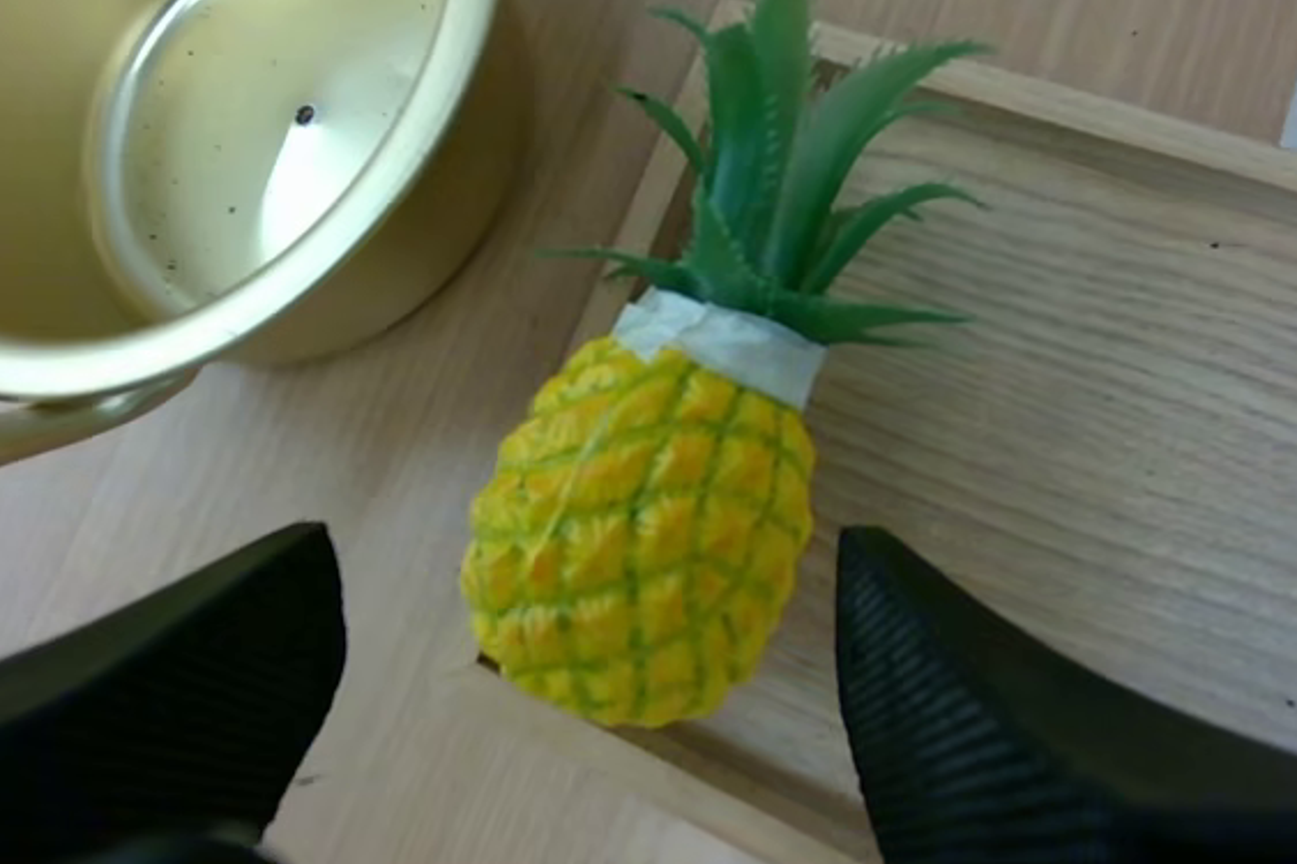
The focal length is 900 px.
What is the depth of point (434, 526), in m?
0.215
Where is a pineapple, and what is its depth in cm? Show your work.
Location: (643, 510)
Edge pixels: (602, 722), (839, 80)
Span in the image = √((839 − 602)² + (722 − 80)²) = 684 px
Real span ≈ 11.4 cm
Distance = focal length × real span ÷ span in the image = 900 × 11.4 ÷ 684 = 15.0 cm
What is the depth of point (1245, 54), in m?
0.201
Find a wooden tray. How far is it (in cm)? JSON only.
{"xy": [1155, 457], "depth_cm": 17.8}
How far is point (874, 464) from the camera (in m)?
0.189
